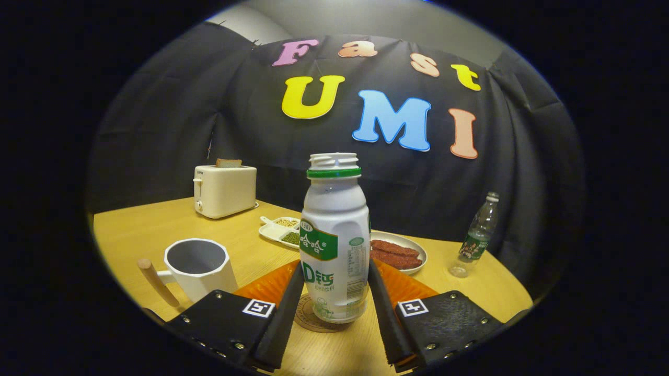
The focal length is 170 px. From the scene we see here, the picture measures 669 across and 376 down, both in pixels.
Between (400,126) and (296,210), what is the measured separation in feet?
2.27

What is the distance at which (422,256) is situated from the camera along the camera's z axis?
1.137 ft

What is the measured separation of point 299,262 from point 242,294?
64 mm

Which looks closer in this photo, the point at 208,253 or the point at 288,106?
the point at 208,253

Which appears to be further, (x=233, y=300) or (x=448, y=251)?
(x=448, y=251)

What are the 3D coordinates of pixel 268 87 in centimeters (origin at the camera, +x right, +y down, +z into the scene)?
(-43.4, -76.5, 79.9)

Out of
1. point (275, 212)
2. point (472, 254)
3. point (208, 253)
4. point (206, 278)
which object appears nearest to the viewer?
point (206, 278)

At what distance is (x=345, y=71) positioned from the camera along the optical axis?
683 mm

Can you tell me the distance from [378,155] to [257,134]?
68.8 centimetres

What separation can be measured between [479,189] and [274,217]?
3.059ft

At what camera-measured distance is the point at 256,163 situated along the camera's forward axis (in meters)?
0.88

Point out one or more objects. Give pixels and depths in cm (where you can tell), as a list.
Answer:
- bottle [334,246]: 10.4 cm
- light wood table [147,230]
- orange mat [412,284]: 9.3 cm
- round coaster [313,315]

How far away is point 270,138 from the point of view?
839mm

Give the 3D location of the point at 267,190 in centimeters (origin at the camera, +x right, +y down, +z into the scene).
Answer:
(-38.9, -2.4, 88.8)

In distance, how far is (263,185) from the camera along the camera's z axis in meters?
0.89

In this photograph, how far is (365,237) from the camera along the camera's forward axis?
11.3 centimetres

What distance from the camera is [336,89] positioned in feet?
2.34

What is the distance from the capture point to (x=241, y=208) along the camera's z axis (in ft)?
1.90
